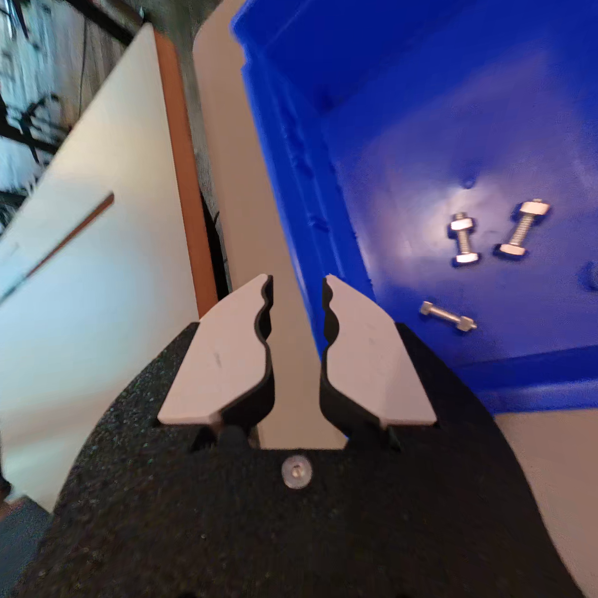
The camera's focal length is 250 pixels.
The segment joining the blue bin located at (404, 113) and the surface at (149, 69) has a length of 12.9 inches.
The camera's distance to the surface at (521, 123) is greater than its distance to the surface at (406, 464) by 4.8 inches.
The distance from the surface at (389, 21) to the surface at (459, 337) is 9.8 inches.
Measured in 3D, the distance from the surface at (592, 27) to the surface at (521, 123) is 2.3 inches.
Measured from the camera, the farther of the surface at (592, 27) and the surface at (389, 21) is the surface at (389, 21).
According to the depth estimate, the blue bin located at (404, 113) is 8.3 inches from the camera.
